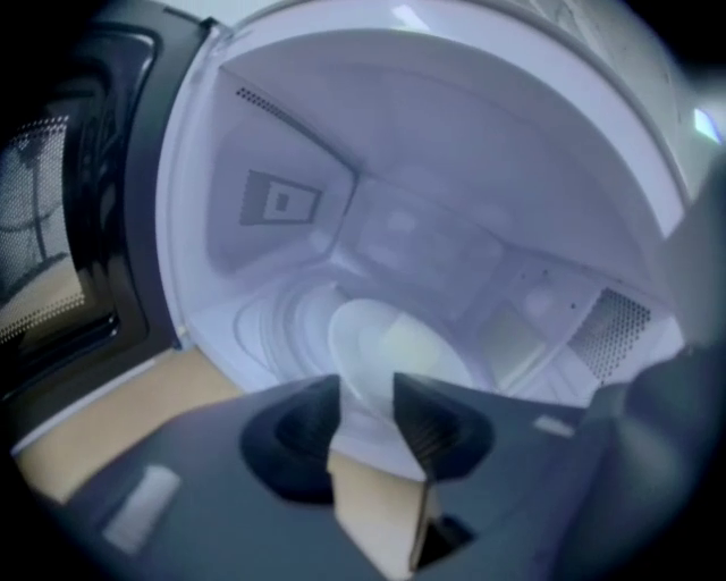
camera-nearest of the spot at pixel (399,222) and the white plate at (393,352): white plate at (393,352)
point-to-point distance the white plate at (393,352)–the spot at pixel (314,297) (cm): 10.8
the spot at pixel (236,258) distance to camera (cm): 13.6
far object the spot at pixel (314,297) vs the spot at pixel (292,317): spot at pixel (314,297)
